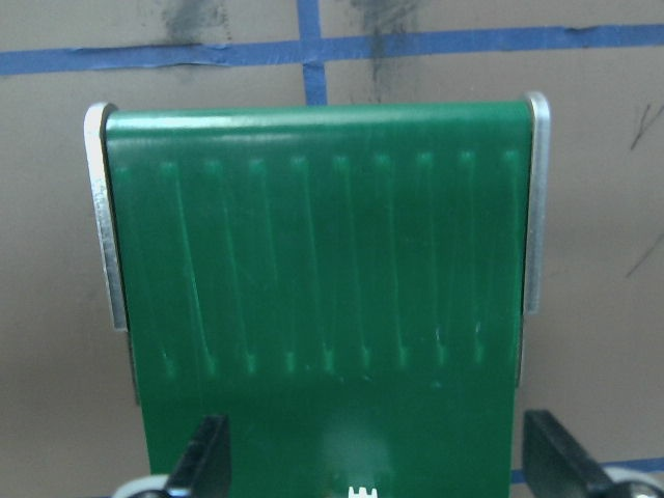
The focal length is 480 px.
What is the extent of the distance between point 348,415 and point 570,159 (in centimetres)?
16.8

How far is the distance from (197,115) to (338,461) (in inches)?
5.71

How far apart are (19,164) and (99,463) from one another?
169mm

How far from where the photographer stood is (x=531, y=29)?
22.9 cm

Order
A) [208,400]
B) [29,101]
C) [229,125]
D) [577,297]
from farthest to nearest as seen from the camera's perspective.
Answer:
[577,297]
[29,101]
[208,400]
[229,125]

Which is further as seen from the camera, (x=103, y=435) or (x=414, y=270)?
(x=103, y=435)

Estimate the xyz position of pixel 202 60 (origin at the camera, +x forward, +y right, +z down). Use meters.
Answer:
(0.227, -0.064, -0.088)

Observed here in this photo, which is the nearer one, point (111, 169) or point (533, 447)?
point (533, 447)

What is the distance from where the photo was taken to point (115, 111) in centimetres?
17.0

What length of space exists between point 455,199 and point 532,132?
0.116 feet

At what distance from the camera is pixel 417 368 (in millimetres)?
188

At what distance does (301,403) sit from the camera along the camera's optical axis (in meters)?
0.189

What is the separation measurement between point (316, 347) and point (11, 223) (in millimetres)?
173

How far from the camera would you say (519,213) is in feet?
0.576

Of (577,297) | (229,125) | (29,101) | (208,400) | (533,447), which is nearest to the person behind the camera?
(533,447)

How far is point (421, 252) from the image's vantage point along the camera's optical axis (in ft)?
0.583

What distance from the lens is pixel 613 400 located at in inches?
10.82

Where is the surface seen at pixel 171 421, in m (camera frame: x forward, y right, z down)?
(0.189, -0.065, 0.069)

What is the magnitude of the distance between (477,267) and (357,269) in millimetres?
45

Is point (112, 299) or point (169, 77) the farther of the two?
point (169, 77)

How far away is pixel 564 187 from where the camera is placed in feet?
0.810

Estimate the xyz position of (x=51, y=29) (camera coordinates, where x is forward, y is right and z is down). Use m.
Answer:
(0.221, -0.133, -0.101)

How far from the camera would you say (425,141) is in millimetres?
169
